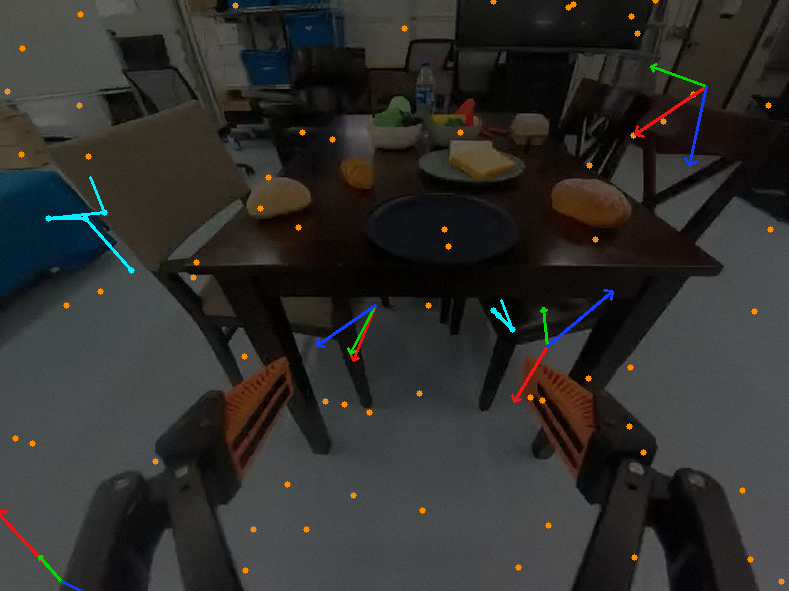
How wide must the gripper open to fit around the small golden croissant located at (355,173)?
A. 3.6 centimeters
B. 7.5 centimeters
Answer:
B
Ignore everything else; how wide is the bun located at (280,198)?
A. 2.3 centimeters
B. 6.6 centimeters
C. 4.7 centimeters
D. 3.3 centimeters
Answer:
B
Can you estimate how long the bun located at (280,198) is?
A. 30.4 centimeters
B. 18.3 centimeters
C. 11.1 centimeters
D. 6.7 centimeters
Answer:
C
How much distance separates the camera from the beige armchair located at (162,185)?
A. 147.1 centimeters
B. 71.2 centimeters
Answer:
B
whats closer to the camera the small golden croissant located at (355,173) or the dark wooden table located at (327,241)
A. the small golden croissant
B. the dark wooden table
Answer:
B
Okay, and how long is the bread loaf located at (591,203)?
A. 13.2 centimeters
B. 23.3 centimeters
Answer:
A
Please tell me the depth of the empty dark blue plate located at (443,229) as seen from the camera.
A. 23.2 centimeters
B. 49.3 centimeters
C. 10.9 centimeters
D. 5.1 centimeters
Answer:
B
